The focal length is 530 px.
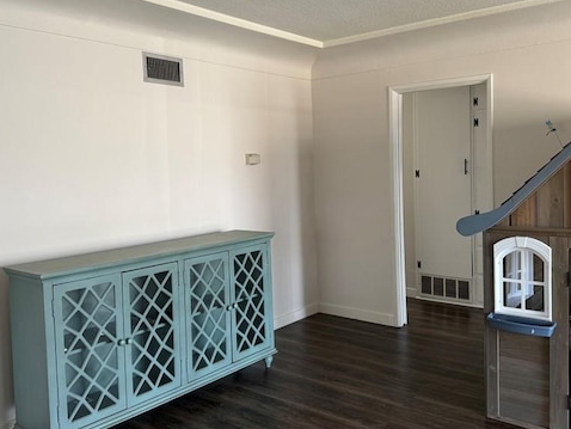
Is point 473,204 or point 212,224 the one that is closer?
point 212,224

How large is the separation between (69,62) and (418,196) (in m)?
3.88

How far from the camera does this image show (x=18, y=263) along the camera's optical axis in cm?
298

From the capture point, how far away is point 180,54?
12.7 ft

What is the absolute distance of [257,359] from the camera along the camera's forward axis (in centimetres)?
386

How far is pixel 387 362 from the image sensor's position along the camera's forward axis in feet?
13.3

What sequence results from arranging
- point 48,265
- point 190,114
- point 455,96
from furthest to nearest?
1. point 455,96
2. point 190,114
3. point 48,265

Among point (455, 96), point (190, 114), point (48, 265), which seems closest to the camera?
point (48, 265)

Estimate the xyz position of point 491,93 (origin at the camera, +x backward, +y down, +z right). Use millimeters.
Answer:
(-4139, -931, 1584)

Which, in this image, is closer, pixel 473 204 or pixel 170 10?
pixel 170 10

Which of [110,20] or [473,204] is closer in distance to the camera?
[110,20]

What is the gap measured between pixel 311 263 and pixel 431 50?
2.23 metres

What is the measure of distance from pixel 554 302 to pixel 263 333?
1935mm

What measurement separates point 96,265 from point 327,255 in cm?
279

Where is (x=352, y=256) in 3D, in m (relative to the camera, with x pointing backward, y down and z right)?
(-5.04, 0.39, 0.63)

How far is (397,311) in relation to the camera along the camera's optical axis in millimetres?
4832

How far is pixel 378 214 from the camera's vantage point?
4.83 metres

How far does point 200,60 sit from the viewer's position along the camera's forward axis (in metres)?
4.02

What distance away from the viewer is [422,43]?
4.34 meters

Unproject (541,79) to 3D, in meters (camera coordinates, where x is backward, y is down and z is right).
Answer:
(-3.92, -0.98, 1.86)

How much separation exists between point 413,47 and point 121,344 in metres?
3.23

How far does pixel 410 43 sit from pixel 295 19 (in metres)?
1.13

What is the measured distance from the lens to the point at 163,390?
3210 mm
